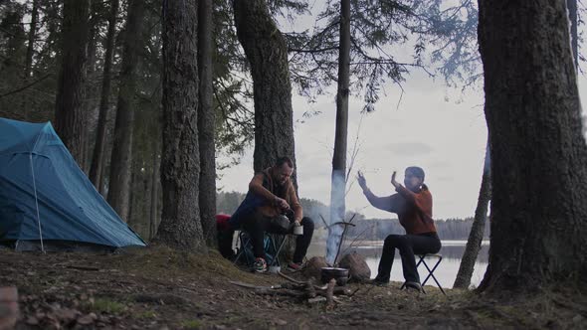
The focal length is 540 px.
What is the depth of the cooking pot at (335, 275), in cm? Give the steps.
Endpoints: (320, 274), (348, 277)
Physical size ≈ 26.8 cm
Apparent size = sqrt((348 - 320)^2 + (277 - 274)^2) = 28 px
Distance = focal length * physical size / apparent size = 540 * 26.8 / 28 = 516.9 cm
